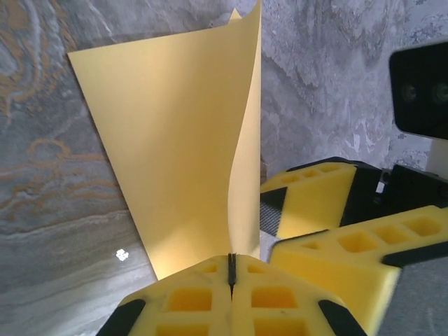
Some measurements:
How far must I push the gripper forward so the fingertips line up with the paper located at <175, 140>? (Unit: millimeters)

Close to 31 millimeters.

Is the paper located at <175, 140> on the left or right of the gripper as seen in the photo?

Hmm, left.

